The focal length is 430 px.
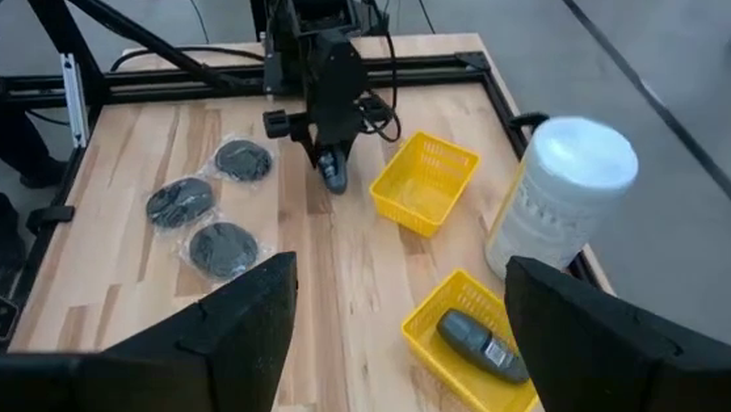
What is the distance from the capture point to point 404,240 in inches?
24.52

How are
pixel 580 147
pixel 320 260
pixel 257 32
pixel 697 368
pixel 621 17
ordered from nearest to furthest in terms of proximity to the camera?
pixel 697 368 < pixel 580 147 < pixel 320 260 < pixel 257 32 < pixel 621 17

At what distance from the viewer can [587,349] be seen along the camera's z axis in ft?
0.243

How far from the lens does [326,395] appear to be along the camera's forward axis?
49.2cm

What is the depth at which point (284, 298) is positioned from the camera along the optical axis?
93 millimetres

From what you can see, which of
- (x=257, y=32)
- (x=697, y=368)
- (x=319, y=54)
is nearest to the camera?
(x=697, y=368)

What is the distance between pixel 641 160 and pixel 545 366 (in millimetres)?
2278

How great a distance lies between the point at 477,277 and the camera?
0.592 metres

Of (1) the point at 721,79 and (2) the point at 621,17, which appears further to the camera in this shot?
(2) the point at 621,17

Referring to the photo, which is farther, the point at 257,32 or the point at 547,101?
the point at 547,101

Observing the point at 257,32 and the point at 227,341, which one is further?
the point at 257,32

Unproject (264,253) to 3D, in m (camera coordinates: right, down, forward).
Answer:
(-0.142, 0.067, 0.601)

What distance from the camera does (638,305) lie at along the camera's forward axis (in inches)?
60.17

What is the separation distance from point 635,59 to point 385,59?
7.621 feet

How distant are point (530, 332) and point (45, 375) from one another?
8.5 cm

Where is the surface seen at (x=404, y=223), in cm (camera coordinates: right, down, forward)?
(5.7, 2.5, 62.4)

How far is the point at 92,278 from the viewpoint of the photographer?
566 mm

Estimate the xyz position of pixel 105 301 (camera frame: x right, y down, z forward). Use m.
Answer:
(-0.337, 0.123, 0.549)

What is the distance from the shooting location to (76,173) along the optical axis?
0.677m

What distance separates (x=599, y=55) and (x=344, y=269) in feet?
8.444

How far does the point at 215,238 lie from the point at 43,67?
7.555 ft

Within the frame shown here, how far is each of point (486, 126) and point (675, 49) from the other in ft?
8.471

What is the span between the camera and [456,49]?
92.5 cm
